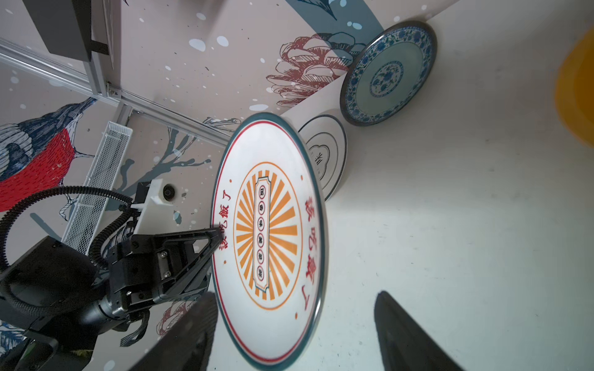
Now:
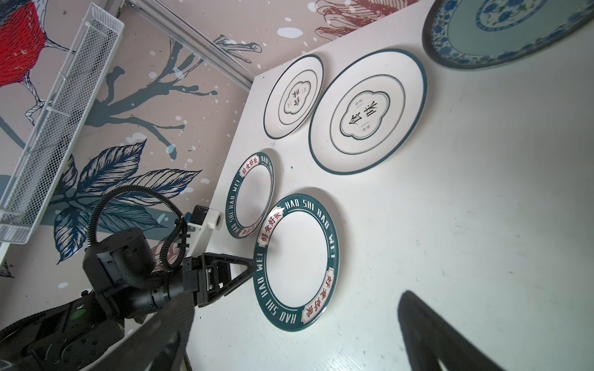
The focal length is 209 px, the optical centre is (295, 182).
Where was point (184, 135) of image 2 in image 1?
[186, 201]
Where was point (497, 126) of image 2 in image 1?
[391, 161]
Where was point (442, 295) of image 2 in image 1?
[377, 292]
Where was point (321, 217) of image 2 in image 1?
hidden
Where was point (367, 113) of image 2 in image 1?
[316, 162]
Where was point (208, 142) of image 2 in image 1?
[207, 203]
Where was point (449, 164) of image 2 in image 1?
[369, 193]
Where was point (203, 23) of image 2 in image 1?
[192, 112]
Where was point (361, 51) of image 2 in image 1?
[309, 115]
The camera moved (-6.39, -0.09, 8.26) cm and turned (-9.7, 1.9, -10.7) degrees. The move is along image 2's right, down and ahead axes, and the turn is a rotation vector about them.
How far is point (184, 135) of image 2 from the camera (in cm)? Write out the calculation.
In image 1: (186, 201)
Lens distortion: small
With the camera's turn undone = (186, 201) rotated by (9.7, -1.9, 10.7) degrees = (178, 144)
Parallax in y = 144 - 135 = 9 px, too small to triangulate
Depth ≈ 62.7 cm
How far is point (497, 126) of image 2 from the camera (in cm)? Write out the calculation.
In image 1: (391, 161)
Lens distortion: small
With the camera's turn undone = (391, 161) rotated by (9.7, -1.9, 10.7) degrees = (391, 143)
Parallax in x = 391 - 497 = -106 px
Pixels from centre = 391 - 295 = 96 px
Depth = (focal length · move right - pixels from centre · move ahead) / parallax = (209 · (-6.39) - 96 · 8.26) / (-106) = (-1335.51 - 792.96) / (-106) = -2128.47 / (-106) = 20.1 cm
